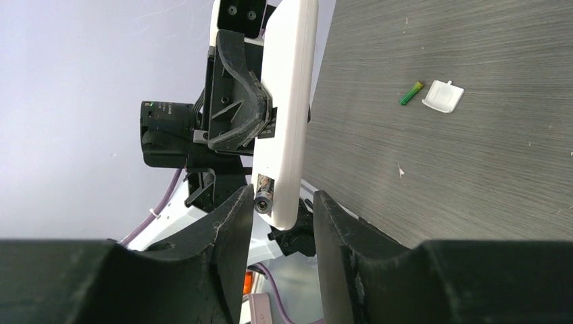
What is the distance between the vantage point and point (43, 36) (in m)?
0.531

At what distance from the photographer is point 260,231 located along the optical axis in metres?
0.457

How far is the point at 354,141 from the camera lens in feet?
1.810

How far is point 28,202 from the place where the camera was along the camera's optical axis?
1.950 ft

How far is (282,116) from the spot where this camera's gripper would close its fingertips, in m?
0.043

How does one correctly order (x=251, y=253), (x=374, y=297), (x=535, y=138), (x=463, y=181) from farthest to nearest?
(x=251, y=253) → (x=463, y=181) → (x=535, y=138) → (x=374, y=297)

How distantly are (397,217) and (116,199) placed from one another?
0.598m

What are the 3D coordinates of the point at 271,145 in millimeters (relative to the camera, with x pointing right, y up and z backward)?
(-9, 10, -170)

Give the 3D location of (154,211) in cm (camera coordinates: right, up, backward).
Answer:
(-18.2, -6.6, -39.6)

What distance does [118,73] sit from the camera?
1.951ft

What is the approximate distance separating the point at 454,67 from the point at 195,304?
17.05 inches

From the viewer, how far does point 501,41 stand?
335 mm

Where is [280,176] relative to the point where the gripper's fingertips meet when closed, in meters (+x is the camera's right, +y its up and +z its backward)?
(-0.001, 0.010, -0.009)

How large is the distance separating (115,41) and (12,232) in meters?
0.446

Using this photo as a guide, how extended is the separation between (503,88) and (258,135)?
303 millimetres

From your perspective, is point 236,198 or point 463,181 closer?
point 236,198

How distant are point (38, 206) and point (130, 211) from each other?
172 millimetres

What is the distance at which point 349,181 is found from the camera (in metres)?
0.551

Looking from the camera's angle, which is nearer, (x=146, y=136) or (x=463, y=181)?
(x=146, y=136)

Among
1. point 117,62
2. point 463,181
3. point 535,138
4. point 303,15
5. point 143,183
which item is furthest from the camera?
point 143,183

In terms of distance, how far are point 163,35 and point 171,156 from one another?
40.2 centimetres

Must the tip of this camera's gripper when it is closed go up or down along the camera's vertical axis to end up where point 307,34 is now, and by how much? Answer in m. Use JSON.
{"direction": "up", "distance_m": 0.084}

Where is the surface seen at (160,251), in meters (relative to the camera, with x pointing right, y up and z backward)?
(-0.030, -0.021, -0.069)

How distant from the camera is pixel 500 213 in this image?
316mm

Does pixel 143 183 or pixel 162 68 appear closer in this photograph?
pixel 162 68

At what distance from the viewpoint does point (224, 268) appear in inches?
3.28

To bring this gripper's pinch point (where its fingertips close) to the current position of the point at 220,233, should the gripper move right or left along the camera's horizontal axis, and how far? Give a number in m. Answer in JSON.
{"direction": "left", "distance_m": 0.017}
